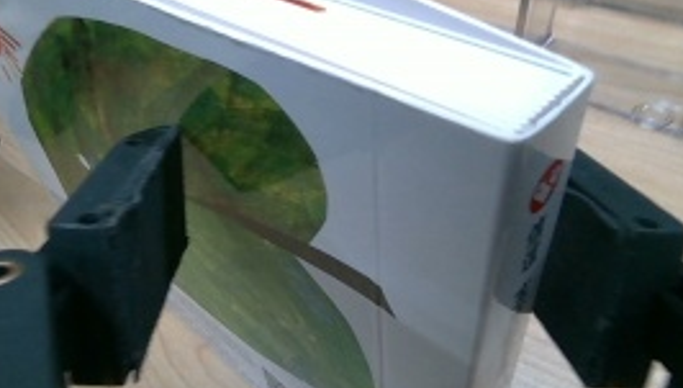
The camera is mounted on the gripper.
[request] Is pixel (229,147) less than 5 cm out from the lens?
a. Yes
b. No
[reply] b
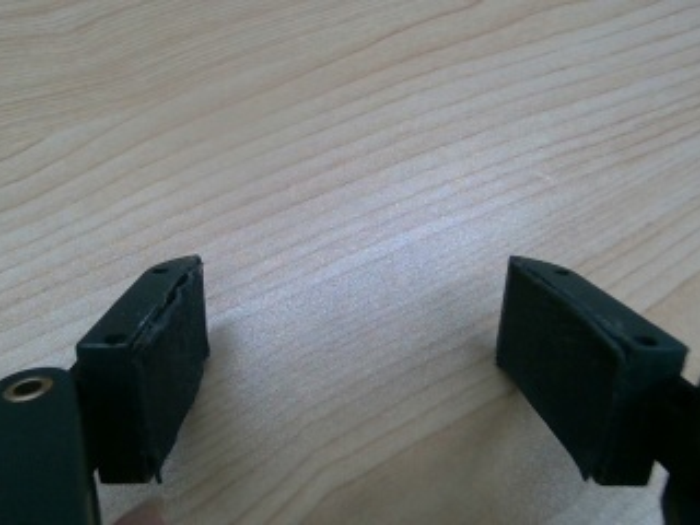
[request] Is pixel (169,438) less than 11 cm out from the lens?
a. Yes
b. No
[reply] a
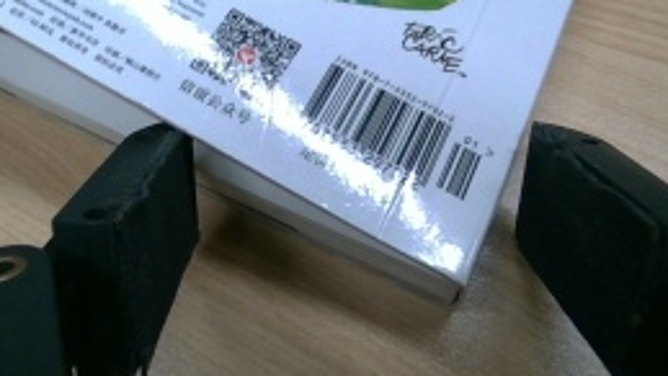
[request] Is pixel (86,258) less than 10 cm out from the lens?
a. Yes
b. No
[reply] a
